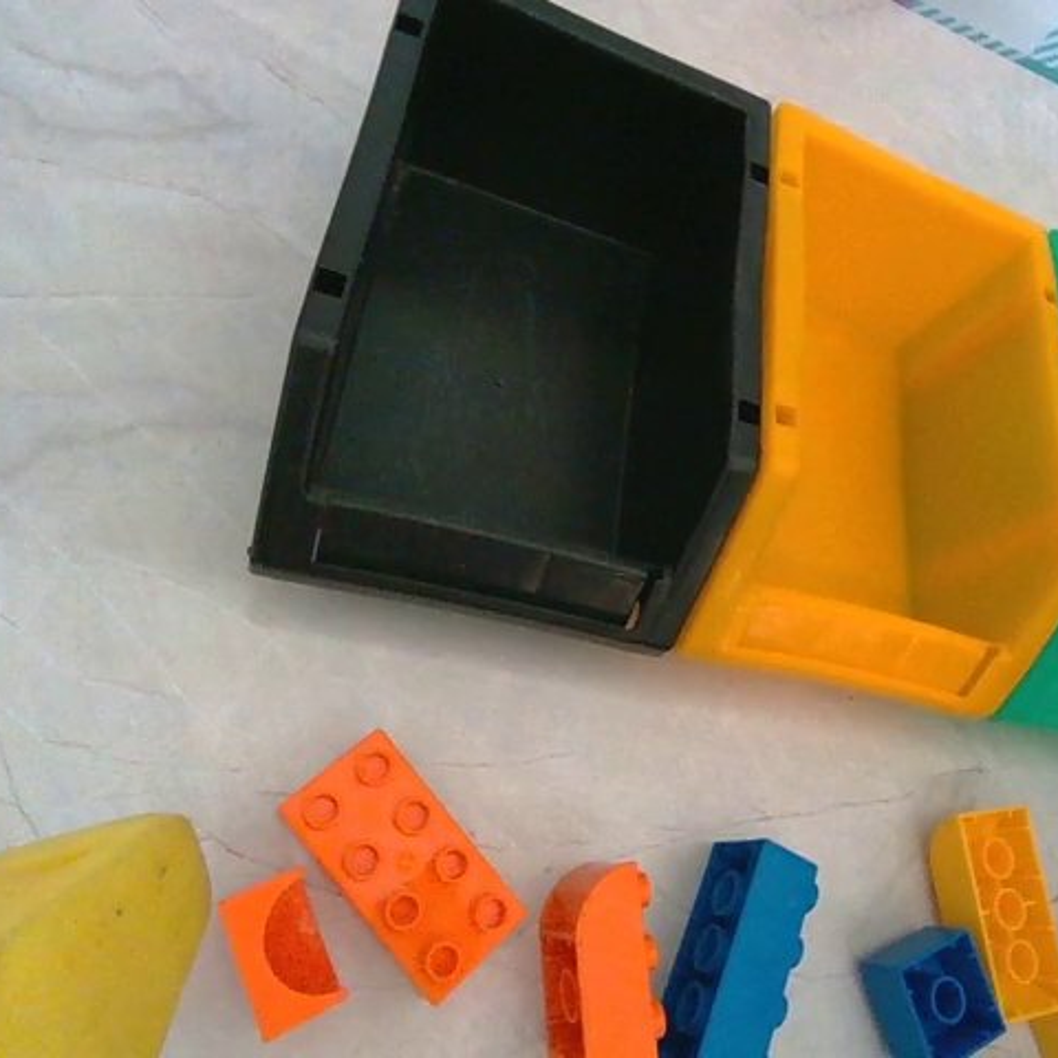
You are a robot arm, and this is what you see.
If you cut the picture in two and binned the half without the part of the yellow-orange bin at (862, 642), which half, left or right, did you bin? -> Left.
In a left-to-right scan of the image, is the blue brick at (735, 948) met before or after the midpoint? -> After.
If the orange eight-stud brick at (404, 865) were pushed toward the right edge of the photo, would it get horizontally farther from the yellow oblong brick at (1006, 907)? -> No.
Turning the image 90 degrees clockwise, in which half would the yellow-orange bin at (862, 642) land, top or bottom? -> Bottom.
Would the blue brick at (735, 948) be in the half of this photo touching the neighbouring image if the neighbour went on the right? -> Yes.
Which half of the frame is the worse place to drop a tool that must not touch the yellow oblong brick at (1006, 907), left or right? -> Right.
